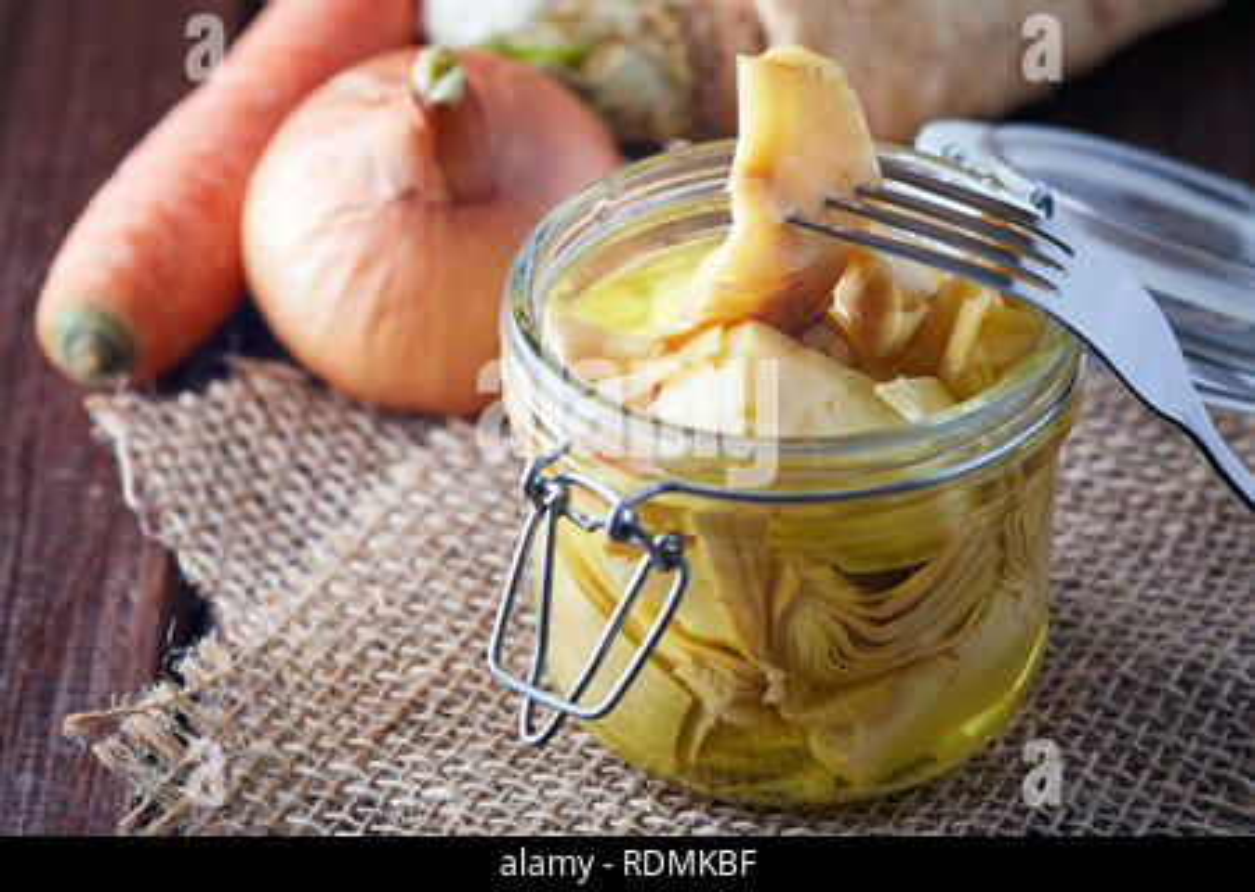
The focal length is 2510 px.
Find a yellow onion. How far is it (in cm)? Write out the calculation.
Location: (411, 218)
Edges: (308, 366), (514, 62)
Size in the image = sqrt((514 - 308)^2 + (366 - 62)^2) = 367 px
Physical size: about 7.7 cm
Depth = focal length * physical size / size in the image = 2510 * 7.7 / 367 = 52.7 cm
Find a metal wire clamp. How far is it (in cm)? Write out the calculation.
Location: (617, 531)
Edges: (542, 742), (598, 480)
Size in the image = sqrt((598 - 542)^2 + (742 - 480)^2) = 268 px
Physical size: about 4.1 cm
Depth = focal length * physical size / size in the image = 2510 * 4.1 / 268 = 38.4 cm
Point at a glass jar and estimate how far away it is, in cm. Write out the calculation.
Location: (771, 544)
Edges: (503, 333), (994, 728)
Size in the image = sqrt((994 - 503)^2 + (728 - 333)^2) = 630 px
Physical size: about 9.9 cm
Depth = focal length * physical size / size in the image = 2510 * 9.9 / 630 = 39.4 cm
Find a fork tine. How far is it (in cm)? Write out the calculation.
Location: (930, 257)
Edges: (790, 216), (1044, 296)
Size in the image = sqrt((1044 - 790)^2 + (296 - 216)^2) = 266 px
Physical size: about 4.0 cm
Depth = focal length * physical size / size in the image = 2510 * 4.0 / 266 = 37.7 cm
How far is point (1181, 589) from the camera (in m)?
0.467
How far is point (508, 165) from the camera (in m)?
0.539
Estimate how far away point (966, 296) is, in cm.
40.0
